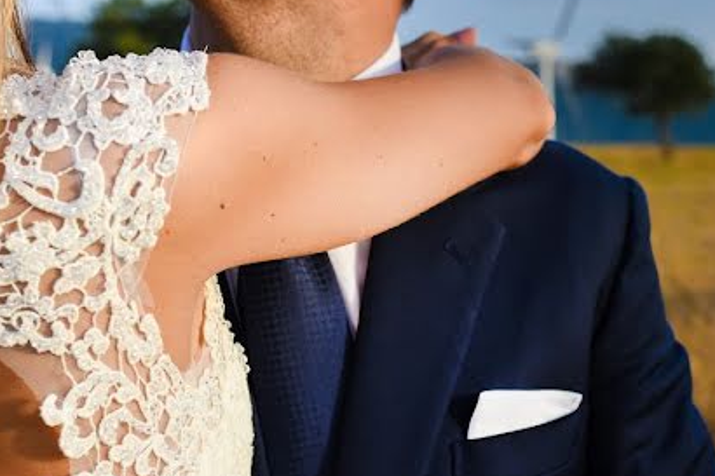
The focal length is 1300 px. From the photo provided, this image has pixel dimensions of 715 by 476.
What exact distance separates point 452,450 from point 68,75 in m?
1.13

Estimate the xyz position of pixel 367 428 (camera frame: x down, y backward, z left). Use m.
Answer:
(0.37, -2.55, -0.02)

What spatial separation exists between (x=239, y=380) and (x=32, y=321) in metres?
0.59

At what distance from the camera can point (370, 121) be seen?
7.27ft

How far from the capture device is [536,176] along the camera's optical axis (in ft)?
9.62

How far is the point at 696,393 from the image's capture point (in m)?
13.7

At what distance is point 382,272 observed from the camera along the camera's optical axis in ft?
8.92

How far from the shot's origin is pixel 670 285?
2291 cm

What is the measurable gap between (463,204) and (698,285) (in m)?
20.9

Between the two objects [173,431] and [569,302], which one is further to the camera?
[569,302]

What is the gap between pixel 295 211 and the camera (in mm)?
2070

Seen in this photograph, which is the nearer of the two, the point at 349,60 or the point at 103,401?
the point at 103,401

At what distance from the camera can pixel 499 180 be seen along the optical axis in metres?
2.93

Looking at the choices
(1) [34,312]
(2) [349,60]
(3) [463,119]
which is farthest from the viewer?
(2) [349,60]

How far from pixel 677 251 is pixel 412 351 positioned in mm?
26607

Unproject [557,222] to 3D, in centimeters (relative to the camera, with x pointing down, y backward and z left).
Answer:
(-4, -287, -44)

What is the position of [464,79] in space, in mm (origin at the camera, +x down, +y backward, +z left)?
(-320, -2618, -217)

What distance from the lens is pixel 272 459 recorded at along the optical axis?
258 centimetres

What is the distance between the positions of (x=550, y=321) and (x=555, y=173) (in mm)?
389

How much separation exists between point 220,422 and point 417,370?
1.79 ft

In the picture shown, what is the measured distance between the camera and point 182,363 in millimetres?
2147

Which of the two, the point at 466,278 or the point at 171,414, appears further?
the point at 466,278

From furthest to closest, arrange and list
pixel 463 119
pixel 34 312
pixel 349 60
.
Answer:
pixel 349 60
pixel 463 119
pixel 34 312
